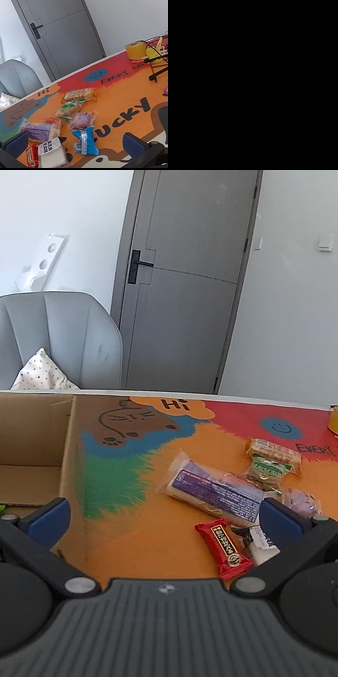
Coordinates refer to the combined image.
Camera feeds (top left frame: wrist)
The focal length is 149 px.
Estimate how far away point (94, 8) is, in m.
1.521
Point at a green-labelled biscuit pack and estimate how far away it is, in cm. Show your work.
Location: (69, 108)
Endpoints: (59, 116), (80, 100)
Size in pixels = √((80 − 59)² + (116 − 100)²) = 26 px
Physical size ≈ 6.7 cm
Depth = focal length × physical size ÷ size in pixels = 149 × 6.7 ÷ 26 = 38.4 cm
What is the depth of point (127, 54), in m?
0.565
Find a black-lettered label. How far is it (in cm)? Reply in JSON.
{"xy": [49, 147], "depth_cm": 26.0}
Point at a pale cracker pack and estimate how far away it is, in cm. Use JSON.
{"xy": [80, 94], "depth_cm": 39.0}
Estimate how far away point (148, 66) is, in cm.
41.5
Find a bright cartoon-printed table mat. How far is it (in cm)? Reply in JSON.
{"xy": [139, 125], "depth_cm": 25.4}
